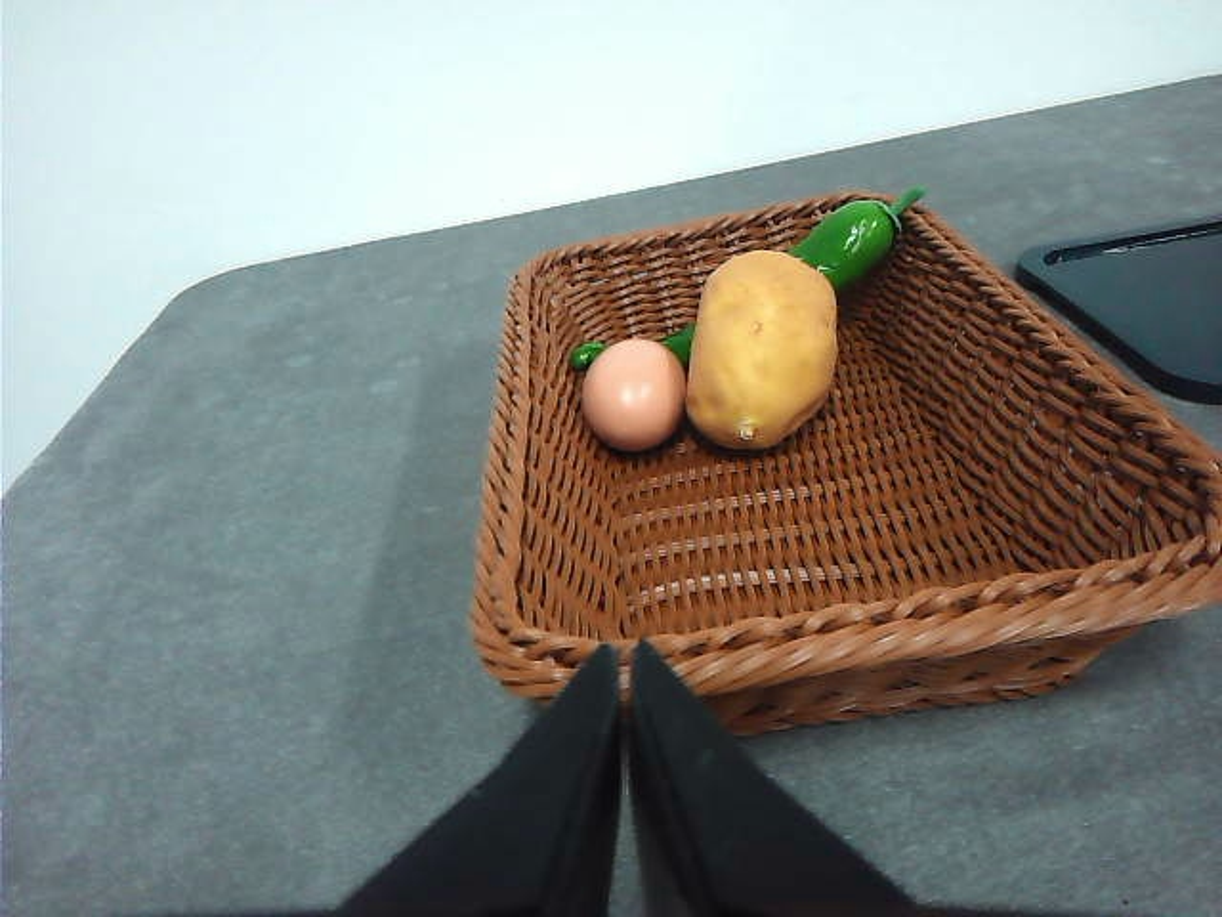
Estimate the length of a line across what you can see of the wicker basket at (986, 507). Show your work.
True span ≈ 19.0 cm
Edge pixels: (483, 504), (1163, 414)
Span in the image = √((1163 − 483)² + (504 − 414)²) = 686 px
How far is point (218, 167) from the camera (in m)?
0.65
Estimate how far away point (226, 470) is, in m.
0.42
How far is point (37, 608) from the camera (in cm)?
35.6
